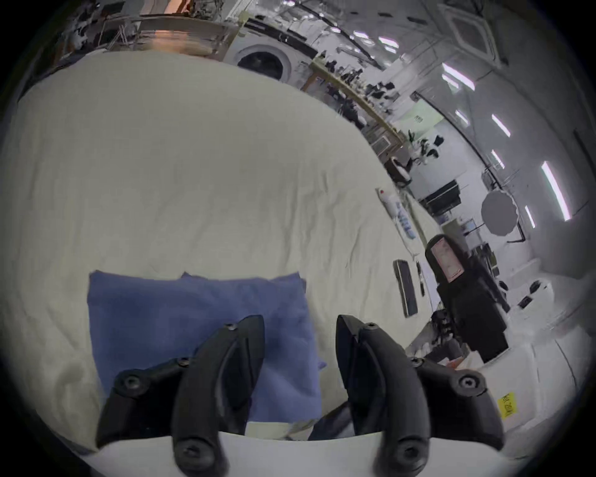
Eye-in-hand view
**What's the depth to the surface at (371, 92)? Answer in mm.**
2968 mm.

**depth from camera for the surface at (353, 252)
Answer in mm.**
It's about 352 mm away.

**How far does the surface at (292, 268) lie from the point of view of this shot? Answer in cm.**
I'd estimate 25.4 cm.

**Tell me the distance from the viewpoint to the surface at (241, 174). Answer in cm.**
The depth is 26.8 cm.

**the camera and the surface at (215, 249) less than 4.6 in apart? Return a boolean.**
false

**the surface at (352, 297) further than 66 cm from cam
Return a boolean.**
false

